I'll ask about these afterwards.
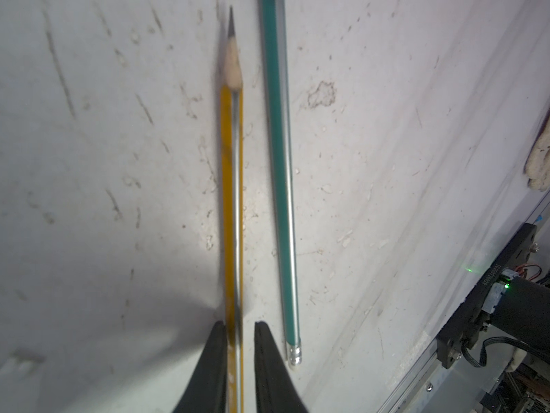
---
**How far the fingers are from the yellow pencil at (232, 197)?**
54 mm

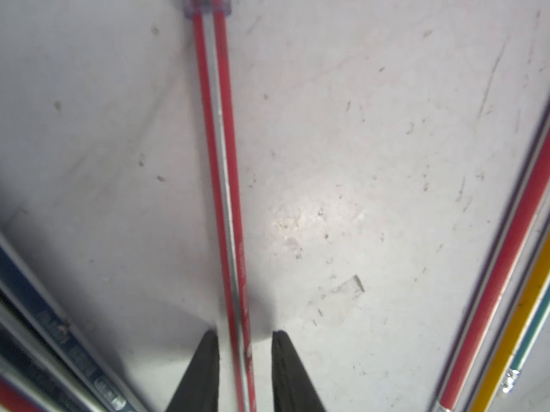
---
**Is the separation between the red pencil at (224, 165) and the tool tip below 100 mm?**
yes

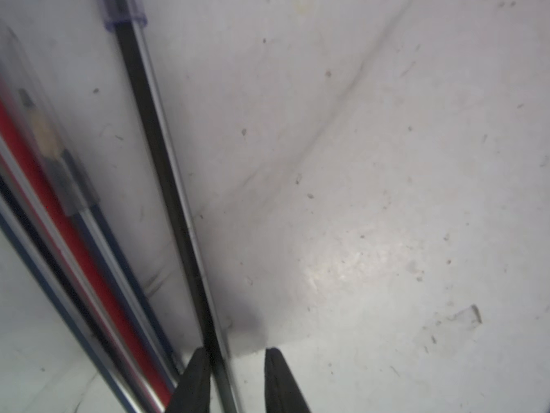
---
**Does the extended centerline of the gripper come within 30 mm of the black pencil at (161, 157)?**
no

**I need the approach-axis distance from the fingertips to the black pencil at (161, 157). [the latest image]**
15 mm

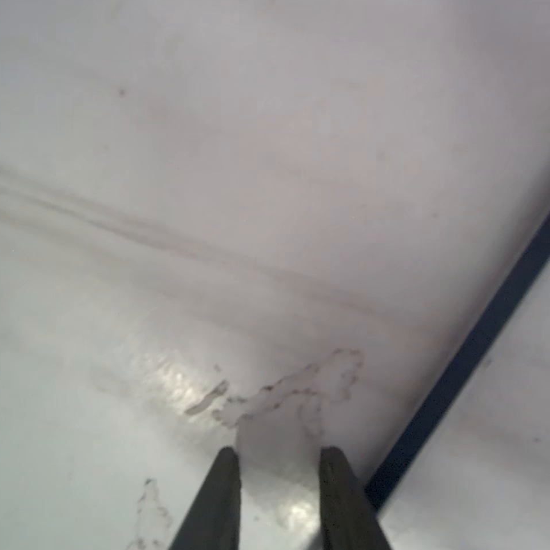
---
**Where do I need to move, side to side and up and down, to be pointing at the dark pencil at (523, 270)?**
53 mm right; 46 mm up

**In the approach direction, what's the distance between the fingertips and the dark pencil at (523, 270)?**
13 mm

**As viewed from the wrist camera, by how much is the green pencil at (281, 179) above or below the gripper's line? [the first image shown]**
56 mm up

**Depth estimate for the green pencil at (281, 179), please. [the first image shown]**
89 mm

